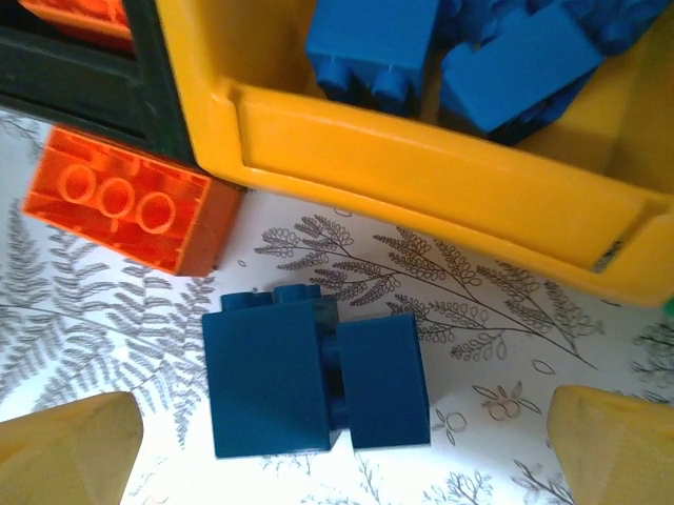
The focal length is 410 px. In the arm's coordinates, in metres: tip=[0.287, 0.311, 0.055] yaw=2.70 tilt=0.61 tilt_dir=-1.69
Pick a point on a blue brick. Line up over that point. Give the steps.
Blue brick: pixel (311, 379)
Where the gripper would land: (352, 400)
Gap right in the picture: about -0.010 m
Gap up in the picture: about 0.005 m
Picture right, in the arm's axes = (cos(yaw), sin(yaw)) = (cos(2.70), sin(2.70)) = (-0.904, 0.427)
Picture up, in the arm's axes = (-sin(yaw), cos(yaw)) = (-0.427, -0.904)
Move = gap right * picture right + gap up * picture up = -0.010 * (-0.904, 0.427) + 0.005 * (-0.427, -0.904) = (0.007, -0.009) m
New position = tip + move = (0.287, 0.311) + (0.007, -0.009) = (0.294, 0.302) m
Length of the move = sqrt(0.007^2 + (-0.009)^2) = 0.011 m
Lined up before moving (within 0.02 m)? 0.011 < 0.02, so yes
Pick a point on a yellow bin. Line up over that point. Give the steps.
Yellow bin: pixel (421, 189)
Where the gripper would land: (352, 400)
Gap right in the picture: about 0.019 m
Gap up in the picture: about 0.050 m
Picture right, in the arm's axes = (cos(yaw), sin(yaw)) = (cos(2.70), sin(2.70)) = (-0.904, 0.427)
Picture up, in the arm's axes = (-sin(yaw), cos(yaw)) = (-0.427, -0.904)
Move = gap right * picture right + gap up * picture up = 0.019 * (-0.904, 0.427) + 0.050 * (-0.427, -0.904) = (-0.039, -0.037) m
New position = tip + move = (0.287, 0.311) + (-0.039, -0.037) = (0.248, 0.274) m
Length of the move = sqrt((-0.039)^2 + (-0.037)^2) = 0.054 m
Lined up before moving (within 0.02 m)? 0.054 >= 0.02, so no
